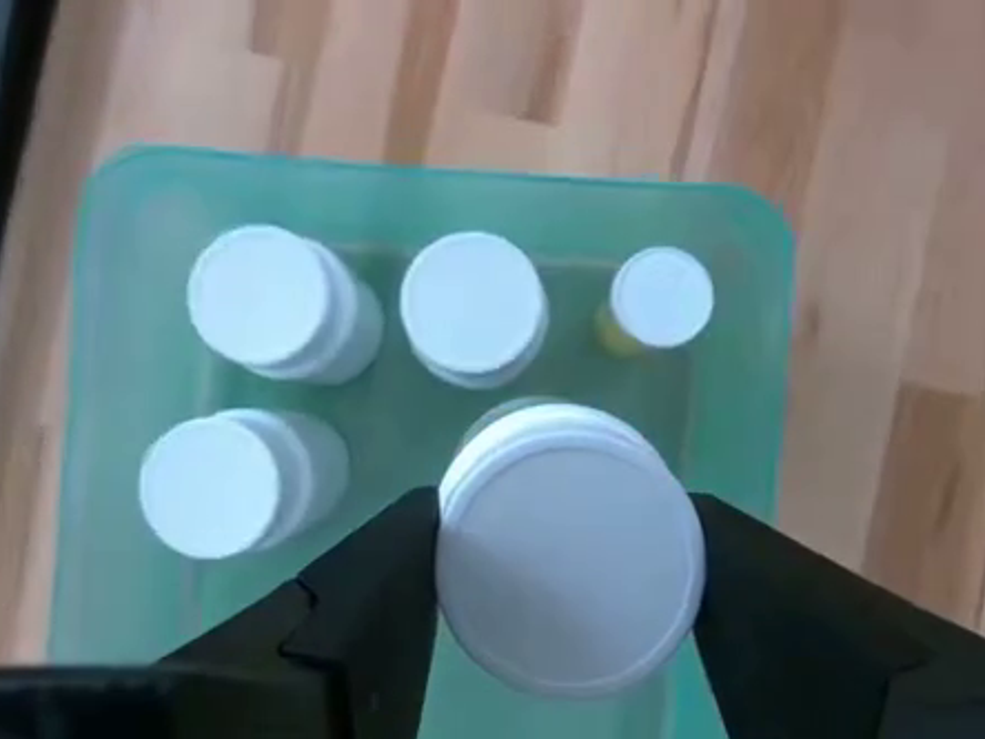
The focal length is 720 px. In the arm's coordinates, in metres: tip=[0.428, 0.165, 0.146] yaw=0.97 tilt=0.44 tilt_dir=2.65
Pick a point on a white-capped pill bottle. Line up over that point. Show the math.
White-capped pill bottle: pixel (569, 544)
Spot straight below the gripper: (571, 532)
Offset right in the picture ≈ -0.001 m
Offset up in the picture ≈ -0.001 m
Picture right, in the arm's axes = (cos(yaw), sin(yaw)) = (cos(0.97), sin(0.97)) = (0.565, 0.825)
Picture up, in the arm's axes = (-sin(yaw), cos(yaw)) = (-0.825, 0.565)
Move = offset right * picture right + offset up * picture up = -0.001 * (0.565, 0.825) + (-0.001) * (-0.825, 0.565) = (0.000, -0.001) m
New position = tip + move = (0.428, 0.165) + (0.000, -0.001) = (0.428, 0.164) m
Length of the move = sqrt(0.000^2 + (-0.001)^2) = 0.001 m
Lined up already (within 0.02 m)? 0.001 < 0.02, so yes
